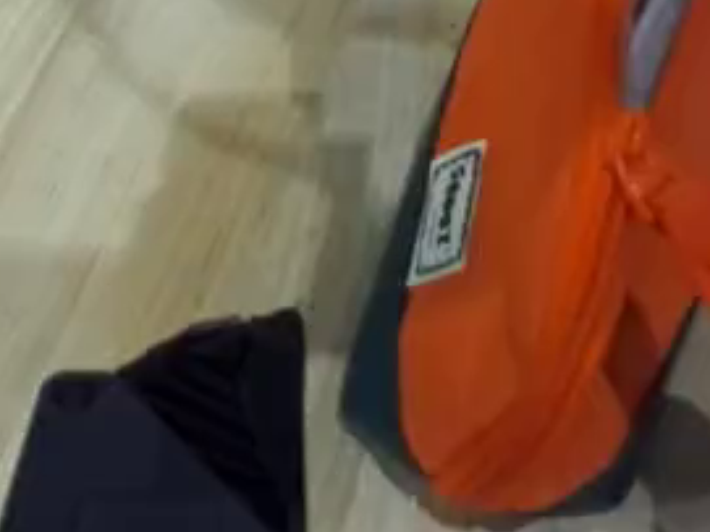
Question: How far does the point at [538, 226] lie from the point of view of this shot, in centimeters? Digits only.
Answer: 19.6

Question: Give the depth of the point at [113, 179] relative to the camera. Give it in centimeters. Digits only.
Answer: 29.0

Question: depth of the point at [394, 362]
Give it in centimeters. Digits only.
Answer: 24.4

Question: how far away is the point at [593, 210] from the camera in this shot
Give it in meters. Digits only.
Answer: 0.186

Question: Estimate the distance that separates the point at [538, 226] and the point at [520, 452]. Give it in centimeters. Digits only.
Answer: 4.8

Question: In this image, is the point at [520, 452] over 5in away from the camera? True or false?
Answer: true

